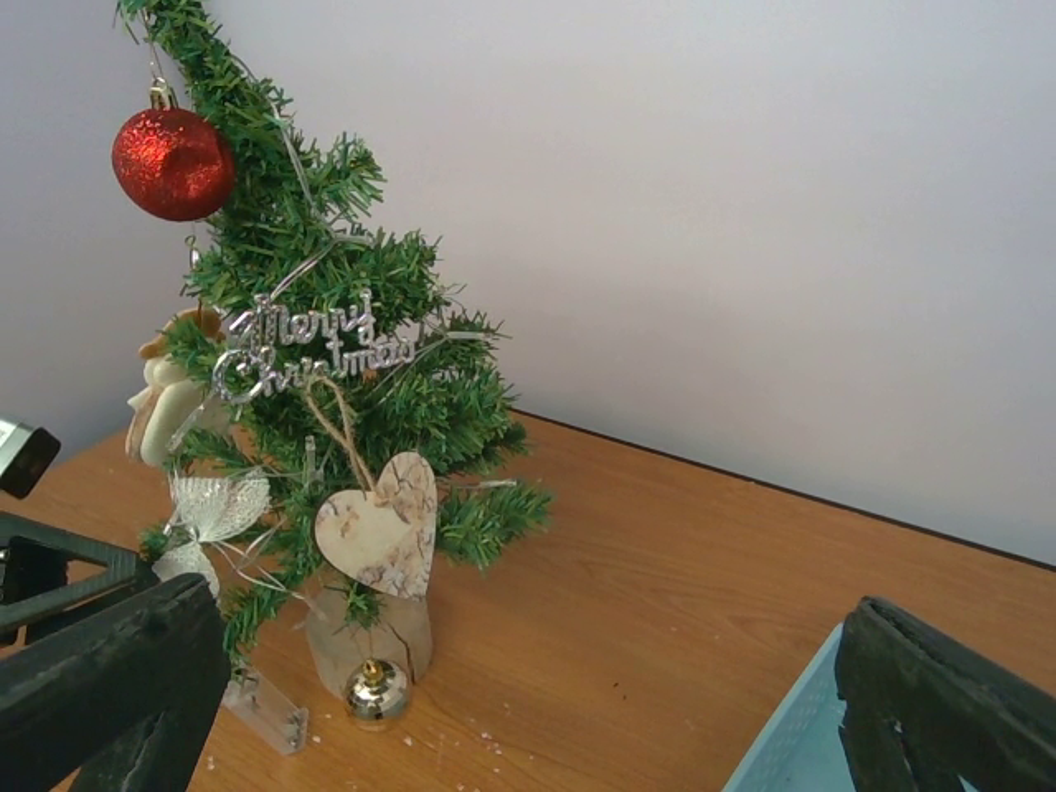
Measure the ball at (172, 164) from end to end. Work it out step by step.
Real span ~ 4.7 cm
Edge pixels: (136, 201), (212, 125)
Span in the image = sqrt((212 - 136)**2 + (201 - 125)**2) = 107 px
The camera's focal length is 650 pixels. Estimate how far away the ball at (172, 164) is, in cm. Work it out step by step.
Distance from the camera = focal length * real span / span in the image = 650 * 4.7 / 107 = 28.6 cm
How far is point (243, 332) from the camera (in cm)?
31.6
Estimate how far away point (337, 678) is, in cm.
48.2
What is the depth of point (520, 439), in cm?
42.5
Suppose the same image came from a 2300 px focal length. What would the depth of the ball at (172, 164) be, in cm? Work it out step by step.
Distance from the camera = focal length * real span / span in the image = 2300 * 4.7 / 107 = 101.0 cm
